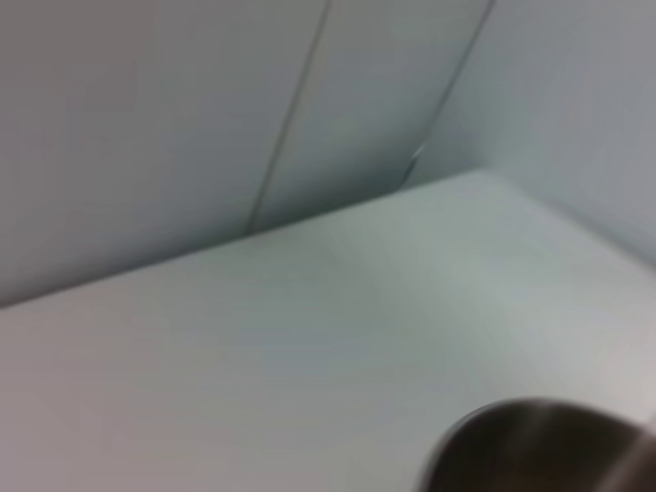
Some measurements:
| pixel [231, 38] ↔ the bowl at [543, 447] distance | 25.7 cm. |
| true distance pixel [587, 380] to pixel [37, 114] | 37.7 cm. |
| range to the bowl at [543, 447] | 26.2 cm. |
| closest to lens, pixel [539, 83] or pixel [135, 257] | Pixel [135, 257]. |
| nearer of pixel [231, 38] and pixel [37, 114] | Pixel [37, 114]. |
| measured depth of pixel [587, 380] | 43.5 cm. |
